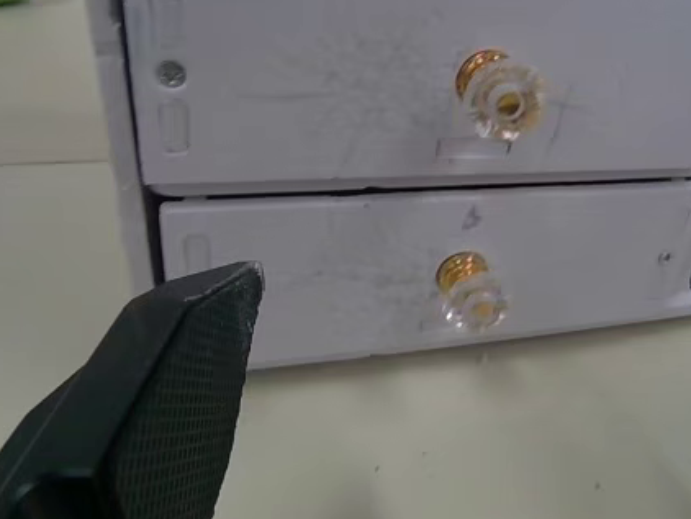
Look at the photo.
What is the depth value of the gold knob @ (500, 92) in cm? Just the number.

14.0

Measure the width of the gold knob @ (500, 92) from the image. (in cm) Just the number.

1.7

